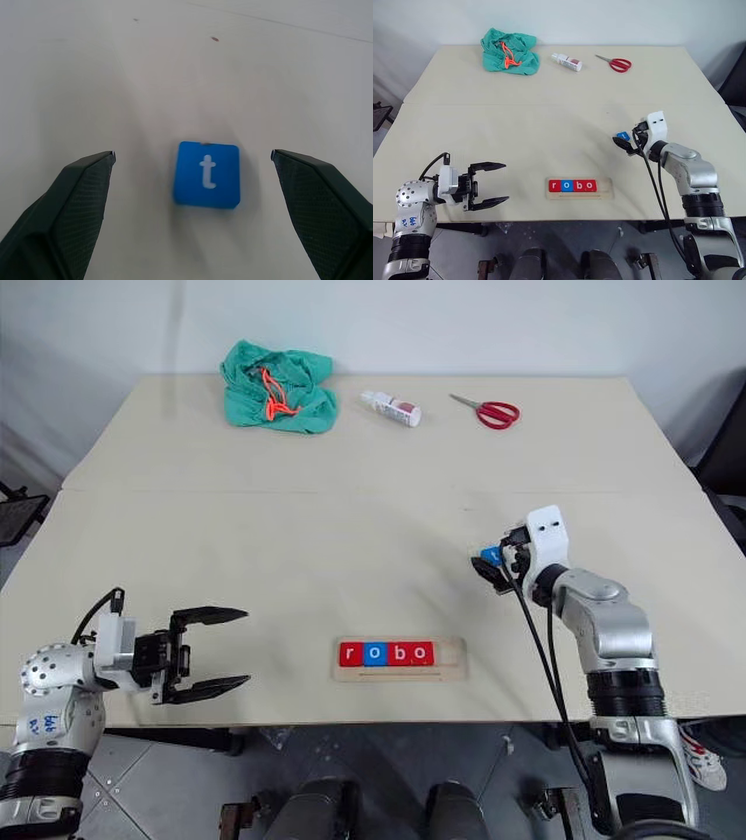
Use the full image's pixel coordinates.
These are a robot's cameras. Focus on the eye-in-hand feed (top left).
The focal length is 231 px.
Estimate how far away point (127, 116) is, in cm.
13.7
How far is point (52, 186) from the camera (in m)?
0.066
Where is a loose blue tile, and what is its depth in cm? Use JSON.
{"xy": [206, 173], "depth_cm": 10.8}
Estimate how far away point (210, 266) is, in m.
0.100
